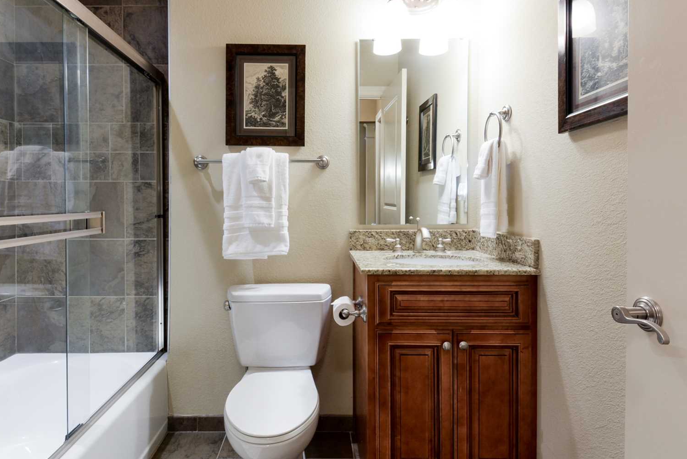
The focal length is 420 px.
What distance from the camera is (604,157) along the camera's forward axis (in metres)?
1.19

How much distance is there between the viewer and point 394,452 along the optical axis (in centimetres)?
153

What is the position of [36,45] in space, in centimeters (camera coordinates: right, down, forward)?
(-91, -54, 120)

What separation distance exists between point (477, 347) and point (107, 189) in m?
1.54

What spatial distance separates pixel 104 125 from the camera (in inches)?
63.0

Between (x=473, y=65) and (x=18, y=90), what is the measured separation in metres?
1.85

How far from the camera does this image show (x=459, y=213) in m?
2.08

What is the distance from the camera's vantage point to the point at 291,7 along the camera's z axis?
1976 millimetres

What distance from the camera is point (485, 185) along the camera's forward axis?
1.68m

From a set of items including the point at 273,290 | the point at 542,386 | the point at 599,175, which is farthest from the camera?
the point at 273,290

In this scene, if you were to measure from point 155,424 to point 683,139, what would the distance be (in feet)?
6.88

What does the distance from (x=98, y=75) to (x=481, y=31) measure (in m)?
1.69

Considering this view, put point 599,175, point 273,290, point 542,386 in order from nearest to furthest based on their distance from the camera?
point 599,175
point 542,386
point 273,290

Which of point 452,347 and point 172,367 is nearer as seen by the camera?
point 452,347

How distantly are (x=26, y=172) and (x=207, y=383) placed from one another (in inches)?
50.7

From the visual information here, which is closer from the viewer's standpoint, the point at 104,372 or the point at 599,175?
the point at 599,175

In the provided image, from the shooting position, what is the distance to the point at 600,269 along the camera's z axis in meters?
1.21

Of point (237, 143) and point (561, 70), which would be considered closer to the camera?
point (561, 70)

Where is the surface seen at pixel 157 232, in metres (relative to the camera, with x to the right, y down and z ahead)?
(-0.92, 0.01, 2.05)

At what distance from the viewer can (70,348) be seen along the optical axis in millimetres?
1396

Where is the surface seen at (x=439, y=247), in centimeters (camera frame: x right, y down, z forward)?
(46, 9, 205)

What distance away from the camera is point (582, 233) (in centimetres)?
128

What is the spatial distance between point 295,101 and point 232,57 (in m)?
0.36
